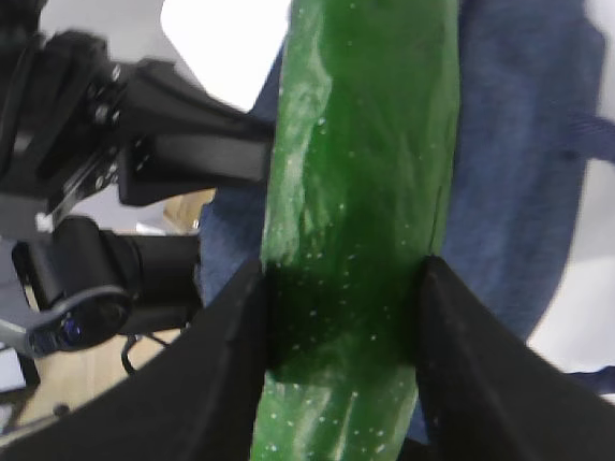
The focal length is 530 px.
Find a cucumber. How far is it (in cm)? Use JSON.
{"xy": [366, 143], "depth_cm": 10.5}
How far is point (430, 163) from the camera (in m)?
0.11
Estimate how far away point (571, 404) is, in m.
0.07
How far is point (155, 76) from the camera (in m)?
0.22
